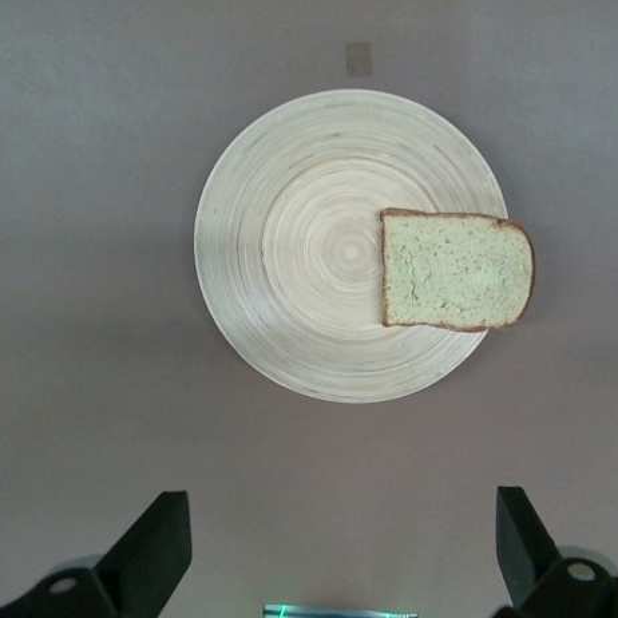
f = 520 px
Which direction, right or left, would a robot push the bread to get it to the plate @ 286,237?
Left.
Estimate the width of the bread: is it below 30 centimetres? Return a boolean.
True
